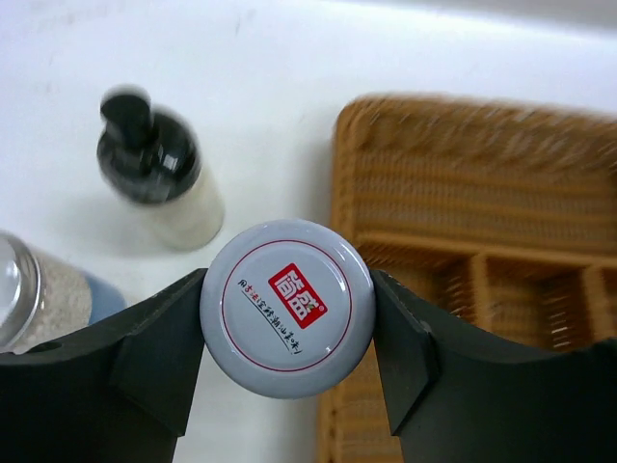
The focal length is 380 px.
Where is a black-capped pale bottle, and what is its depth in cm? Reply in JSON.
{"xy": [148, 156], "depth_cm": 21.1}
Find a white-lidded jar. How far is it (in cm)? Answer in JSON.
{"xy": [287, 296], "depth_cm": 12.8}
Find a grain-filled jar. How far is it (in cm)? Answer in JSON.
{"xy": [50, 299], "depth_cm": 17.0}
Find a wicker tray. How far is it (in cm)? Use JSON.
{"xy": [483, 203], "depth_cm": 33.5}
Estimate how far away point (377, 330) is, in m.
0.132
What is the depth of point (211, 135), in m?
0.352
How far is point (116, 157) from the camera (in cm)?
21.2
